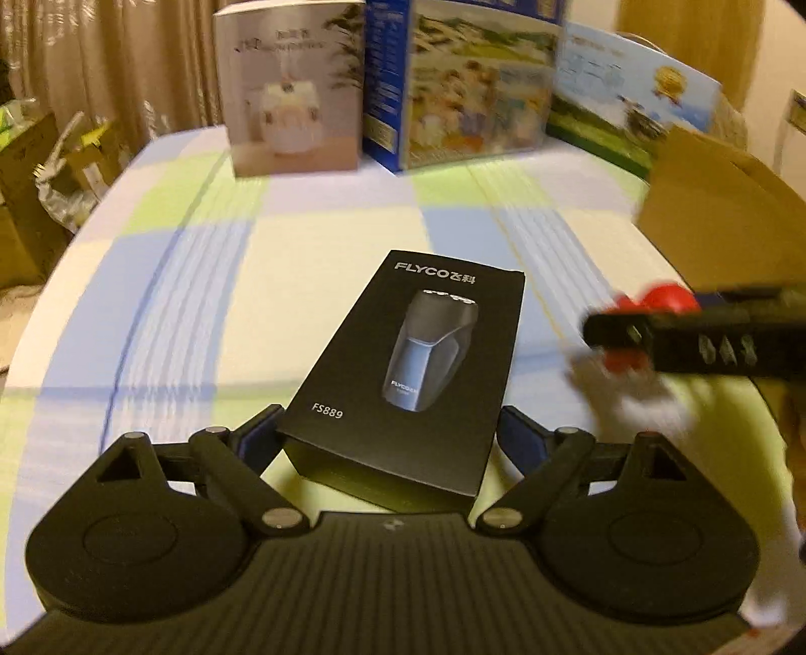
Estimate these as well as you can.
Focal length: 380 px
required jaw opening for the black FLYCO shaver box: 7cm
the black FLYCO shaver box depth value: 13cm
